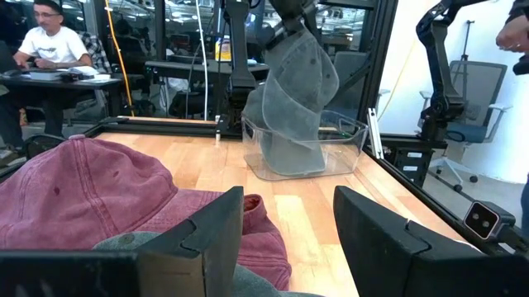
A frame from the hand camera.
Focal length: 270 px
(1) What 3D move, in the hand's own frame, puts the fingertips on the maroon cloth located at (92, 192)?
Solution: 185 mm to the left, then 74 mm down, then 140 mm forward
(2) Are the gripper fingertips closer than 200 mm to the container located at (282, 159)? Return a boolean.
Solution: false
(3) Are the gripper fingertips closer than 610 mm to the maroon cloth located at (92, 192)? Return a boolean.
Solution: true
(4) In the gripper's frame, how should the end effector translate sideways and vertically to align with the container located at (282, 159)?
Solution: 19 mm to the right, then 140 mm down
